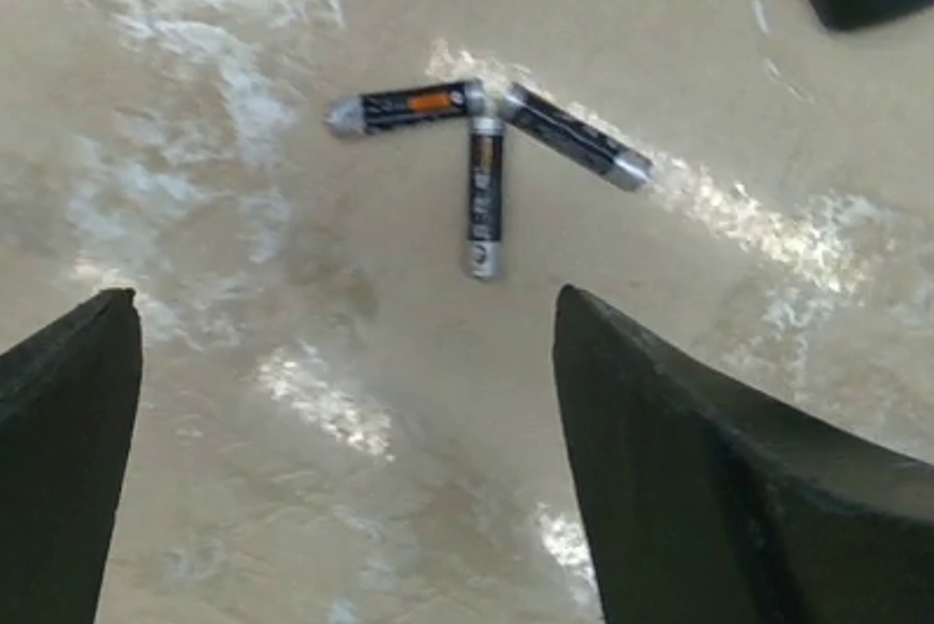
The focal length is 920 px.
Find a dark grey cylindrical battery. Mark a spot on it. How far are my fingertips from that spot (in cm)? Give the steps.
Where the fingertips would meet: pixel (346, 309), depth: about 14.9 cm
Dark grey cylindrical battery: pixel (484, 167), depth: about 24.2 cm
Ahead = object depth - fingertip depth = 24.2 - 14.9 = 9.3 cm
Right of the fingertips: about 3.6 cm
Down from the fingertips: about -2.6 cm
Distance = sqrt(ahead^2 + right^2 + down^2) = sqrt(9.3^2 + 3.6^2 + (-2.6)^2) = 10.3 cm
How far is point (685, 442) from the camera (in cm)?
8.9
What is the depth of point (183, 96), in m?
0.26
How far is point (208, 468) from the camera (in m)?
0.26
